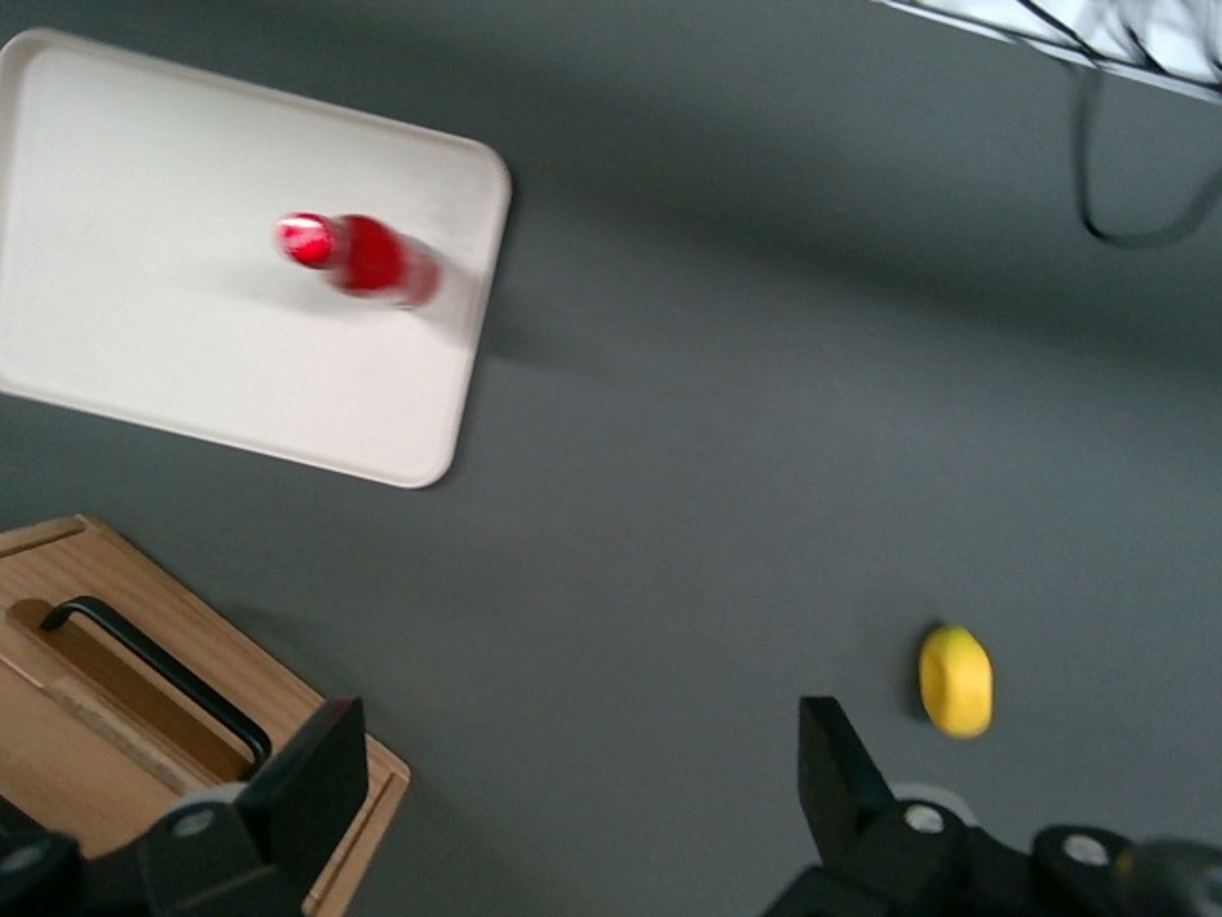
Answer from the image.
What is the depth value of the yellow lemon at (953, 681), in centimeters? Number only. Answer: 57.0
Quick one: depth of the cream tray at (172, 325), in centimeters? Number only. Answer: 56.3
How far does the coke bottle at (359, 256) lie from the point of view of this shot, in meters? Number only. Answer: 0.427
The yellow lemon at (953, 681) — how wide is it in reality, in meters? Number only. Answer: 0.055
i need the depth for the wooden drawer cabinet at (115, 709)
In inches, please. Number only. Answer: 17.5
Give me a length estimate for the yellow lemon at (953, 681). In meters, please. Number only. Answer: 0.088
